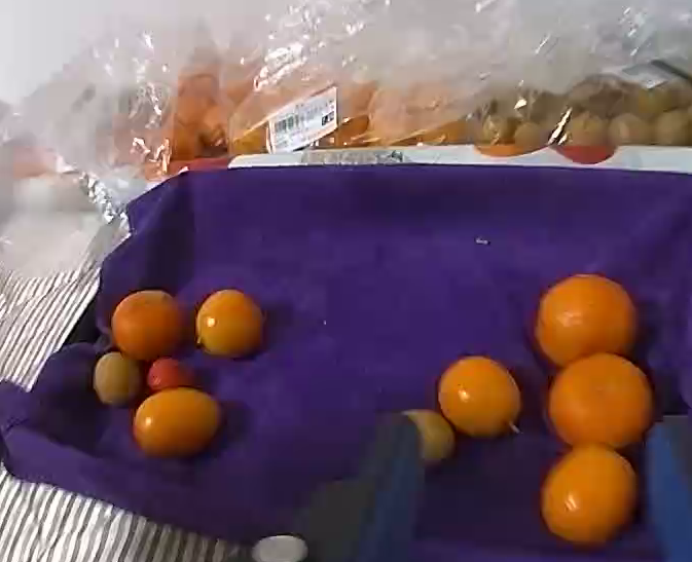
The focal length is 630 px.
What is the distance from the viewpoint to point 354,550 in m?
0.08

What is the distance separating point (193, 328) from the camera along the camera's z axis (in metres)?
0.35

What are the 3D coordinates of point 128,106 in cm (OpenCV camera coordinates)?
(-17.7, -13.0, 46.3)

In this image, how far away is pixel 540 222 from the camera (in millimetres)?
311

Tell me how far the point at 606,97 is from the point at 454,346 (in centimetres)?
19.1

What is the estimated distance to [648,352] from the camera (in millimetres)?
244

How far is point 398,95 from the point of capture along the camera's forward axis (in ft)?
1.31

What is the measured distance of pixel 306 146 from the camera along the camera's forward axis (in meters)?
0.42

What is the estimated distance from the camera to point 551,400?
0.748 ft

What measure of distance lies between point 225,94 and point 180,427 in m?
0.28

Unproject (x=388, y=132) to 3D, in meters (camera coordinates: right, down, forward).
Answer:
(0.025, -0.094, 0.395)

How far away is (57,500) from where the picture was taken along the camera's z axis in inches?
11.75

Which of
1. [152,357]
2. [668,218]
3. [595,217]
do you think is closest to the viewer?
[668,218]

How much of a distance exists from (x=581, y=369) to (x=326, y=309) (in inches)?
5.67

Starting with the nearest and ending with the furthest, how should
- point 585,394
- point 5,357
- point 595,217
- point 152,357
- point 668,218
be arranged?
point 585,394 < point 668,218 < point 595,217 < point 152,357 < point 5,357

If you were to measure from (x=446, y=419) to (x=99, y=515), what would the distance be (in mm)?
182

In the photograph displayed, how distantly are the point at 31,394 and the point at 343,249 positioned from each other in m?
0.19

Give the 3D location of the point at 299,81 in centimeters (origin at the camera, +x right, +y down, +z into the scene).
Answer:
(-3.8, -13.9, 43.5)

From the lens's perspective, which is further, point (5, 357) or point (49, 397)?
point (5, 357)

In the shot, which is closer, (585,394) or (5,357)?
(585,394)

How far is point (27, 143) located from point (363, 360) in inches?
14.29

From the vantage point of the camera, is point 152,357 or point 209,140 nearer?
point 152,357

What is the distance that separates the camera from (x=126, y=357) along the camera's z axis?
32.1cm
